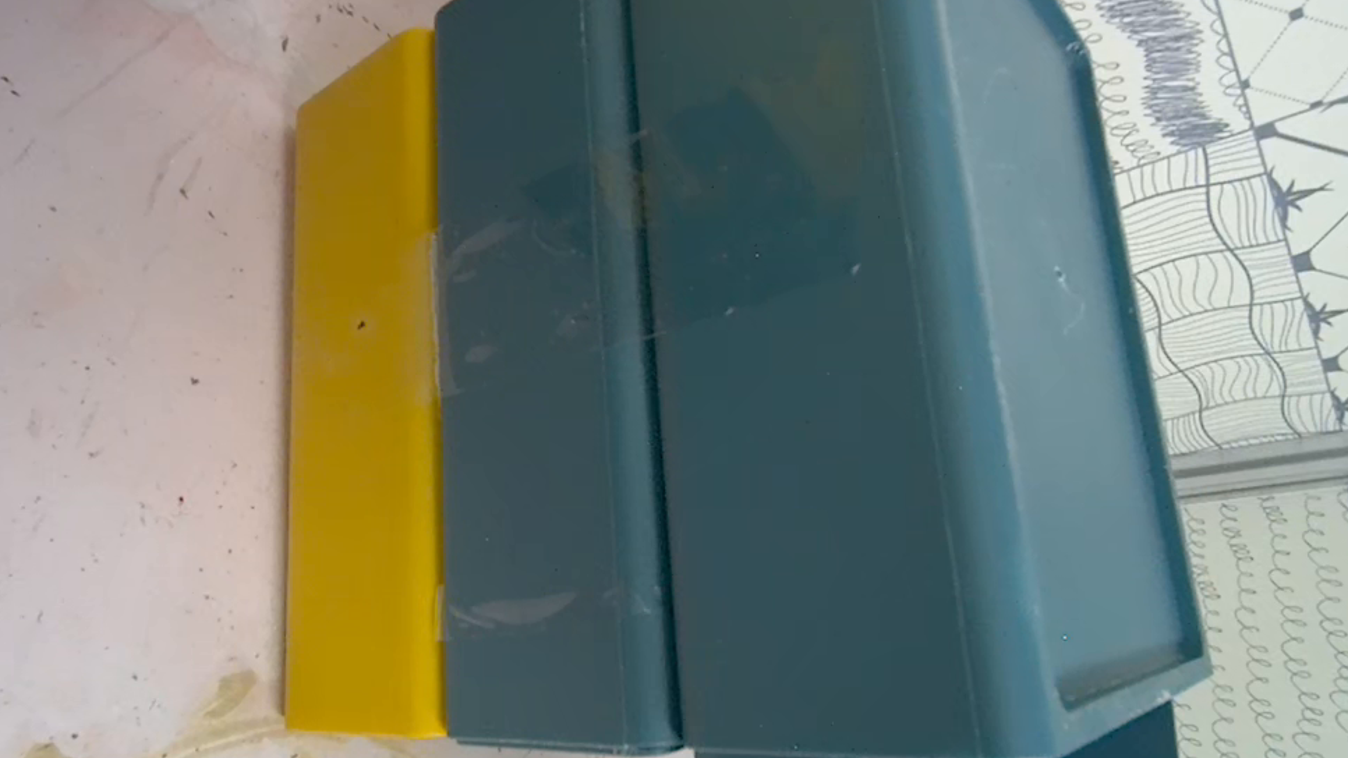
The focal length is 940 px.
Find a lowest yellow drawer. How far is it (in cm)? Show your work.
Position in the image: (365, 516)
Edge pixels: (354, 68), (365, 733)
Size in the image = √((365 - 354)² + (733 - 68)²) = 665 px
True size ≈ 19.5 cm
Depth = focal length · true size / size in the image = 940 · 19.5 / 665 = 27.6 cm
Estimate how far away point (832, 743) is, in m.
0.175
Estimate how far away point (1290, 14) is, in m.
0.473
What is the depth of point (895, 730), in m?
0.168
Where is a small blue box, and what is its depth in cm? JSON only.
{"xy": [923, 521], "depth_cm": 17.0}
